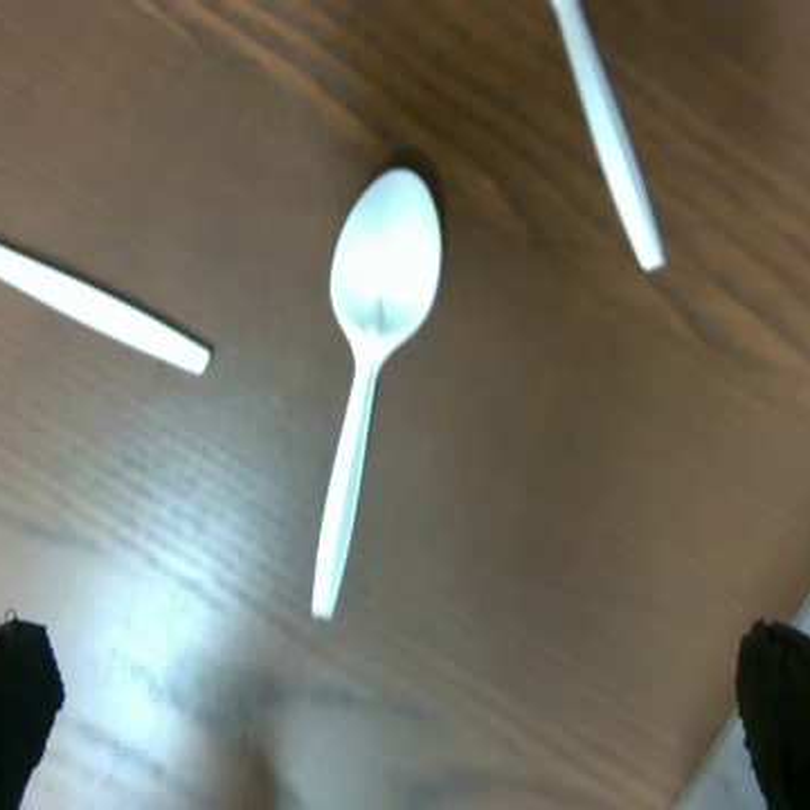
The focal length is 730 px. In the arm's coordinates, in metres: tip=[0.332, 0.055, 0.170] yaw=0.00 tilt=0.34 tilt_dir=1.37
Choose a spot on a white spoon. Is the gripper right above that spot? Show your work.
White spoon: pixel (599, 102)
Going straight down, the gripper lands at: (350, 434)
Error right in the image ≈ 0.089 m
Error up in the image ≈ 0.123 m
Image right, in the arm's axes = (cos(yaw), sin(yaw)) = (cos(0.00), sin(0.00)) = (1.000, 0.000)
Image up, in the arm's axes = (-sin(yaw), cos(yaw)) = (0.000, 1.000)
Move = error right × image right + error up × image up = 0.089 × (1.000, 0.000) + 0.123 × (0.000, 1.000) = (0.089, 0.123) m
Target = tip + move = (0.332, 0.055) + (0.089, 0.123) = (0.421, 0.178) m
Length of the move = √(0.089² + 0.123²) = 0.152 m
Lined up (within 0.02 m)? 0.152 ≥ 0.02, so no
